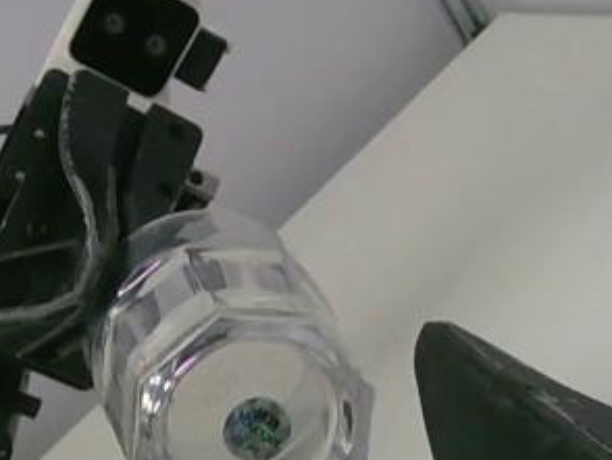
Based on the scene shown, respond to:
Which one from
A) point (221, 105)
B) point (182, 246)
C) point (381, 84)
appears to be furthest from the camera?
point (381, 84)

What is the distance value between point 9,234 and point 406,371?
404 millimetres

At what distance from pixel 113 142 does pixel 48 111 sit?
0.099ft

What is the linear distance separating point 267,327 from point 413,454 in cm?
42.8

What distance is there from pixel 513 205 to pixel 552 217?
1.65 inches

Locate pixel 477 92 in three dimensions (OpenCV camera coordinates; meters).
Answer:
(0.166, -0.135, 0.832)

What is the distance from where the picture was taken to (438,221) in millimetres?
715

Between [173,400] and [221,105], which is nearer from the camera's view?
[173,400]

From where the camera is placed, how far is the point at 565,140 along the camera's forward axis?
70.3cm

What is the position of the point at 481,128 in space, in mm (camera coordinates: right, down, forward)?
(159, -94, 782)

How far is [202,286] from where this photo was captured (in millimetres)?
160

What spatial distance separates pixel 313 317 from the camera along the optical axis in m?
0.158

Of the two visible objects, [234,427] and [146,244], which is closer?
[234,427]

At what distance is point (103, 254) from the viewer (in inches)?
7.66

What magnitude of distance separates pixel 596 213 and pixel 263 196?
376mm

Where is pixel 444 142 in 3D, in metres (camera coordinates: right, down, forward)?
(0.128, -0.083, 0.799)

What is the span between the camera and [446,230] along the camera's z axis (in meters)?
0.699

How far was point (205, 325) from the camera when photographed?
0.483 feet

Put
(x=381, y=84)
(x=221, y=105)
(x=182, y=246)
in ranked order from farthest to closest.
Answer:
(x=381, y=84), (x=221, y=105), (x=182, y=246)

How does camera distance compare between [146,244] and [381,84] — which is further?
[381,84]

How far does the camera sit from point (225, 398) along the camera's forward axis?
14.7 centimetres

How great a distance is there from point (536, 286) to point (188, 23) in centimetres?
37.4

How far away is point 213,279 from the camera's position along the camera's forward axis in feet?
0.535
